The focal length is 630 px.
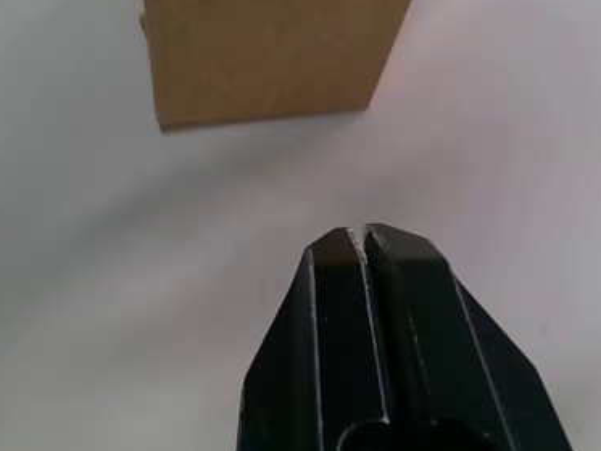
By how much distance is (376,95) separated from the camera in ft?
0.64

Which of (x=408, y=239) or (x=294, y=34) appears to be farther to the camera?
(x=294, y=34)

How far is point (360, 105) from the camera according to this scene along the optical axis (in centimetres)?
19.1

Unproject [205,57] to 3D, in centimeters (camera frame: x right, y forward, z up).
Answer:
(-2.4, 16.0, 4.3)

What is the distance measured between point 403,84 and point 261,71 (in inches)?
2.01

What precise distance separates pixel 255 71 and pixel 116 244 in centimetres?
5.9

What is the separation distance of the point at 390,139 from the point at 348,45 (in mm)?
35

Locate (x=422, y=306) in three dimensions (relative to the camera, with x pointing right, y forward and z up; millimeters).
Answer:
(14, 71, -9)

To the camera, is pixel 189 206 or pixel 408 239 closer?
pixel 408 239

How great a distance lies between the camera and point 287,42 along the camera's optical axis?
160 millimetres

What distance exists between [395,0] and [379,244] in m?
0.09

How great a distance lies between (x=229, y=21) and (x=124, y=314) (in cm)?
7.7

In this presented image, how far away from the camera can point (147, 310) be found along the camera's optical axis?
161 millimetres

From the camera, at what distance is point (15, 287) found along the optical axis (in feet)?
0.54

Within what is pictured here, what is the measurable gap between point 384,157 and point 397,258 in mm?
112

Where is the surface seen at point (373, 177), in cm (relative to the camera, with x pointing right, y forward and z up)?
(2.1, 18.4, 1.4)

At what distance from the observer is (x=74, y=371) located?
155 mm

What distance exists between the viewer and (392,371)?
0.07 m

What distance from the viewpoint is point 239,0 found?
0.14 m

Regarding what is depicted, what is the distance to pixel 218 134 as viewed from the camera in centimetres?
18.7
